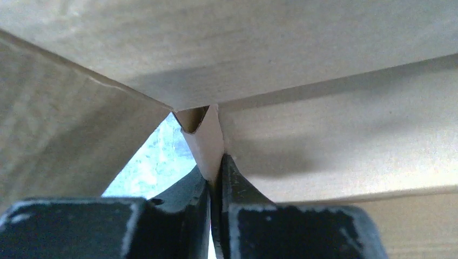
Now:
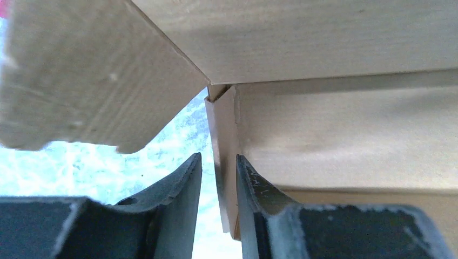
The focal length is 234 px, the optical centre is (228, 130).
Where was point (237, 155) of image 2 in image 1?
moved
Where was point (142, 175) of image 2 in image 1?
hidden
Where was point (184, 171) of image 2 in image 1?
on the gripper
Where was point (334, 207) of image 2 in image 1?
on the gripper
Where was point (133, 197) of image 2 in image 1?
on the gripper
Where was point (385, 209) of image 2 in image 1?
on the gripper
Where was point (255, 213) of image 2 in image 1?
on the gripper
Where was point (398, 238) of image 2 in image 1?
on the gripper
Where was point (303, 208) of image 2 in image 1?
on the gripper
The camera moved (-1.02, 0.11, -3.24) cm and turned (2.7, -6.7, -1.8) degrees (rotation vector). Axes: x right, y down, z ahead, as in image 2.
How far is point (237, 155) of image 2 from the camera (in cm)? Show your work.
Same point in image 1: it moved, so can't triangulate
Depth ≈ 14.1 cm
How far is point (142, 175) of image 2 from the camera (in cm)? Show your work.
Same point in image 1: hidden, so can't triangulate
Depth ≈ 21.3 cm
